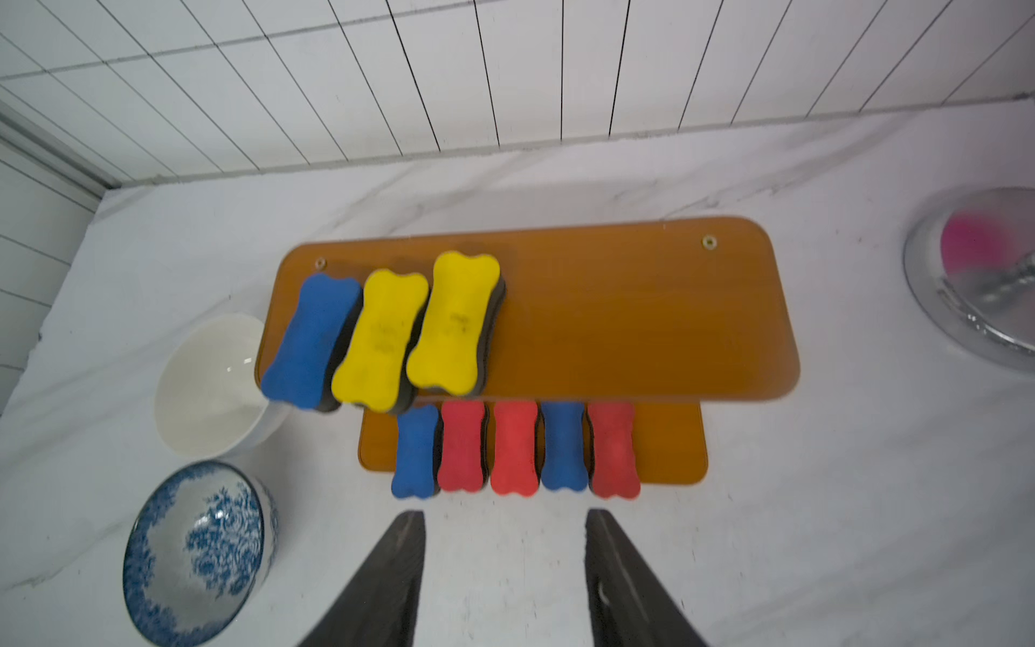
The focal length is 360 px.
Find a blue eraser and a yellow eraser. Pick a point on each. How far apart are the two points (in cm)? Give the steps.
Blue eraser: at (296, 380), depth ≈ 19.1 cm
Yellow eraser: at (368, 383), depth ≈ 18.7 cm
Offset across the image ≈ 3.9 cm
Depth offset = 19.1 - 18.7 = 0.4 cm
Straight-line distance = √(offset across the image² + depth offset²) = √(3.9² + 0.4²) = 3.9 cm
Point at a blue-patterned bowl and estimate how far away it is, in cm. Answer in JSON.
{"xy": [202, 535], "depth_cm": 32.0}
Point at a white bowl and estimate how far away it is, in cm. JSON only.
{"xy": [217, 416], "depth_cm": 35.8}
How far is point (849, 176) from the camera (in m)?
0.363
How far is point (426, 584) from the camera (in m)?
0.297
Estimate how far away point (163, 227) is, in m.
0.487
